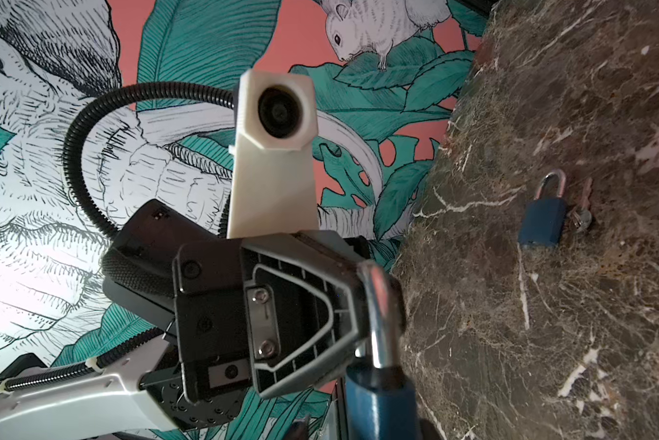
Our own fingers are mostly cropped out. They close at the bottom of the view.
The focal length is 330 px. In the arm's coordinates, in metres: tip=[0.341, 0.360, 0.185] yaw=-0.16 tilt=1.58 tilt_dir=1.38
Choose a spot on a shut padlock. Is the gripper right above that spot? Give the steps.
Shut padlock: at (543, 221)
Spot straight below the gripper: below the picture
Gap right in the picture: about 0.058 m
Gap up in the picture: about 0.189 m
Picture right, in the arm's axes = (cos(yaw), sin(yaw)) = (cos(-0.16), sin(-0.16)) = (0.987, -0.159)
Picture up, in the arm's axes = (-sin(yaw), cos(yaw)) = (0.159, 0.987)
Move = gap right * picture right + gap up * picture up = 0.058 * (0.987, -0.159) + 0.189 * (0.159, 0.987) = (0.087, 0.177) m
Target = tip + move = (0.341, 0.360) + (0.087, 0.177) = (0.428, 0.537) m
Length of the move = sqrt(0.087^2 + 0.177^2) = 0.197 m
Lined up (within 0.02 m)? 0.197 >= 0.02, so no
